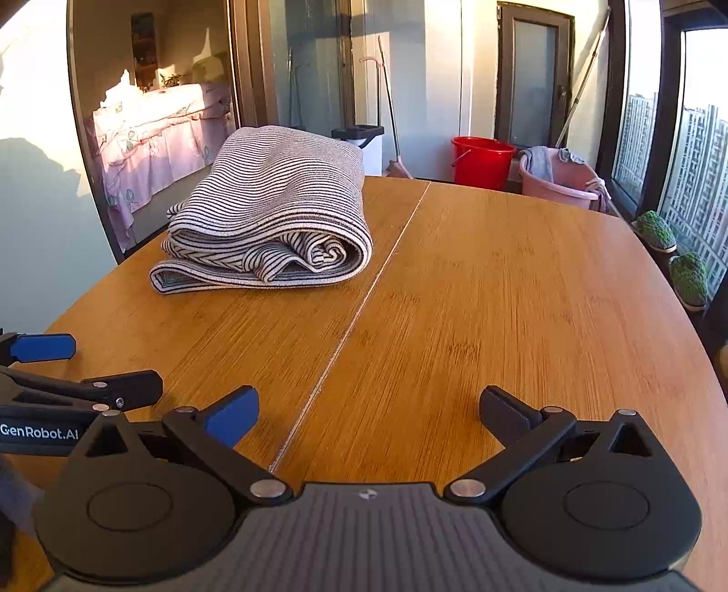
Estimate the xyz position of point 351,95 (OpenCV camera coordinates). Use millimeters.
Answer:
(-103, -1267, 1732)

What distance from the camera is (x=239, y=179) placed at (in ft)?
0.740

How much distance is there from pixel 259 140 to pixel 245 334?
183mm

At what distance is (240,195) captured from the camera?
0.704 ft

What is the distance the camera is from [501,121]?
163.6 centimetres

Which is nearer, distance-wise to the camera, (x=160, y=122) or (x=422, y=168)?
(x=160, y=122)

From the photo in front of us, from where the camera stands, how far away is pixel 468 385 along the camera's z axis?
0.155 m

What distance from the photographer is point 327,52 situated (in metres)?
1.543

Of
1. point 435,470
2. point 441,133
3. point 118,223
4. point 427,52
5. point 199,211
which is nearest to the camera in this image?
point 435,470

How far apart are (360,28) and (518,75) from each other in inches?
36.57

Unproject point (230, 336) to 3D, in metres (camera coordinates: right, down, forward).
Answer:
(-0.076, 0.015, 0.178)

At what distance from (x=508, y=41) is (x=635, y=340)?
6.371 ft

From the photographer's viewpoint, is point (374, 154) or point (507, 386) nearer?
point (507, 386)

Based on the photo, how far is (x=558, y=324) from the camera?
0.643 feet

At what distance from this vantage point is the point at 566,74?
1.302 meters

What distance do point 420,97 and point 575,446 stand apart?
2021mm

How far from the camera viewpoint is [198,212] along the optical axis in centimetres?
19.4
